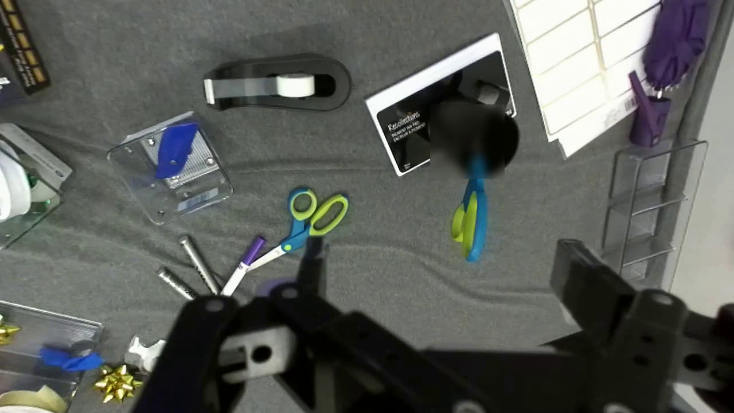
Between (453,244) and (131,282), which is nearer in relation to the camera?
(131,282)

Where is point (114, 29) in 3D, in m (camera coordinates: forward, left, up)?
(0.467, 0.280, 0.199)

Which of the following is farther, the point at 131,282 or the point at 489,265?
the point at 489,265

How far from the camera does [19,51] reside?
431 millimetres

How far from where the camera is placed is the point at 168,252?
60.0cm

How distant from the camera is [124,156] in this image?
528 mm

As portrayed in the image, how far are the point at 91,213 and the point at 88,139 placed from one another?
0.330 ft

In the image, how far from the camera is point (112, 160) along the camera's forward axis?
527 millimetres

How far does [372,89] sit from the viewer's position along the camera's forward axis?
568mm

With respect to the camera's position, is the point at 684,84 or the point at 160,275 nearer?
the point at 160,275

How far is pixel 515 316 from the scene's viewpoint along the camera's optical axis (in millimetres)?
855

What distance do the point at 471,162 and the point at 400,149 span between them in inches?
4.93

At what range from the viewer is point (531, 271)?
80.4 cm

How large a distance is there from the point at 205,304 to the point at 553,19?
0.642m

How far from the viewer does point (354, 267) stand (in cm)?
69.3

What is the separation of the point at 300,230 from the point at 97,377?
0.396 m

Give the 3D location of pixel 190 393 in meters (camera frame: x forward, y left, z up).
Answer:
(0.079, 0.033, -0.035)
